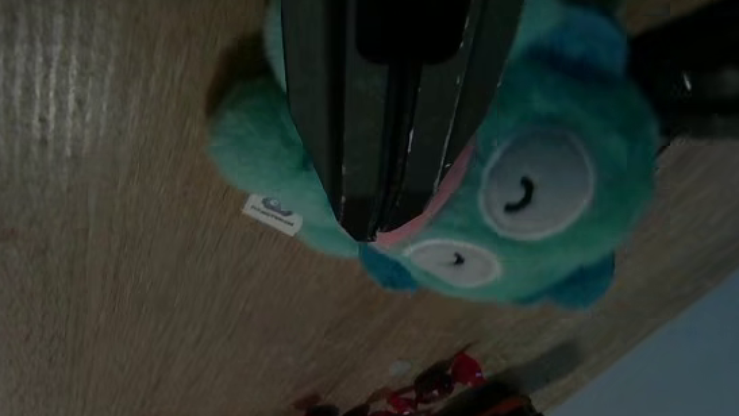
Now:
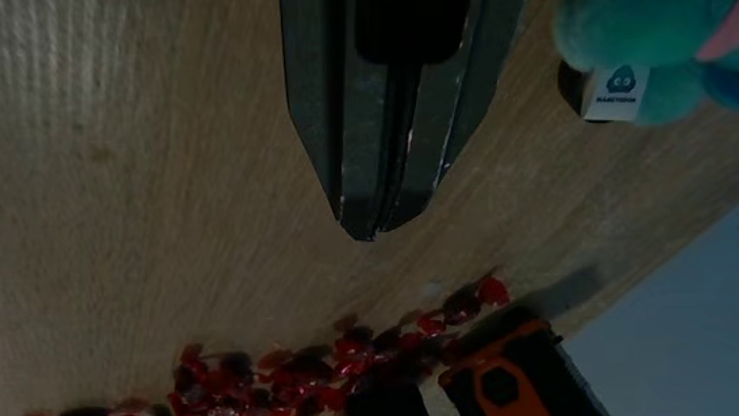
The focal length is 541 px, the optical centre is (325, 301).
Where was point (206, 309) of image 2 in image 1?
[147, 392]
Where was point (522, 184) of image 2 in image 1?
hidden
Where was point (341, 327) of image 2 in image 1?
[301, 406]
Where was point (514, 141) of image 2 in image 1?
hidden
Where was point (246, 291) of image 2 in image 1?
[192, 372]
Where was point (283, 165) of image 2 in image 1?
[224, 245]
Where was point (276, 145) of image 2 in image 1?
[215, 225]
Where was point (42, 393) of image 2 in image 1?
out of view
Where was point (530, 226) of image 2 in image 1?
[505, 303]
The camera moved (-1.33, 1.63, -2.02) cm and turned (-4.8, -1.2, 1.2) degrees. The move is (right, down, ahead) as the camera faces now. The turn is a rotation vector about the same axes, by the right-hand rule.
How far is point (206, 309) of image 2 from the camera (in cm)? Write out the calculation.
In image 1: (147, 392)
Lens distortion: small
Without the rotation = (147, 392) rotated by (4.8, 1.2, -1.2) degrees = (163, 349)
Shift in x = 163 - 206 = -43 px
Pixels from centre = 163 - 325 = -162 px
Depth = (focal length × move right - pixels from centre × move ahead) / shift = (541 × (-1.33) - (-162) × (-2.02)) / (-43) = (-719.53 - 327.24) / (-43) = -1046.77 / (-43) = 24.3 cm
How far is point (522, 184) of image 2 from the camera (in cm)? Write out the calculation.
In image 1: hidden, so can't triangulate
Depth by eye ≈ 23.9 cm
